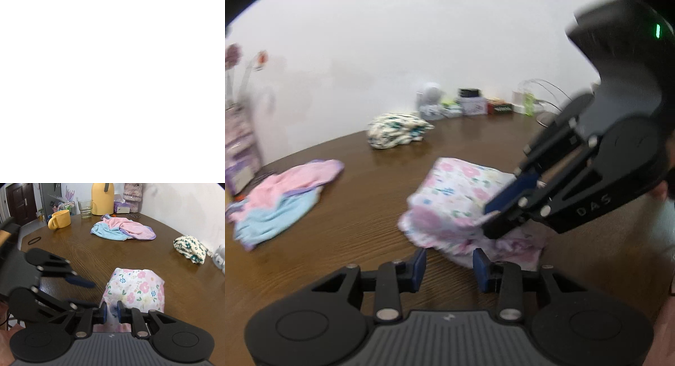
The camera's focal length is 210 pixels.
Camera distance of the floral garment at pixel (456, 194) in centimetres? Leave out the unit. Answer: 19.1
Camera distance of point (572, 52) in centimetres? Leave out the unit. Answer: 82.4
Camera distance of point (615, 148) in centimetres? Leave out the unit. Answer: 7.8
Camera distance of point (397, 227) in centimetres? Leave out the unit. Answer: 23.7
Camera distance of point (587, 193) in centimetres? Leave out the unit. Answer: 8.4
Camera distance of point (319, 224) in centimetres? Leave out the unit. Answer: 24.4
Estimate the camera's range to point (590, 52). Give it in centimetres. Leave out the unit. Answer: 9.5
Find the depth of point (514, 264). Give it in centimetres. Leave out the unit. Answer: 10.0
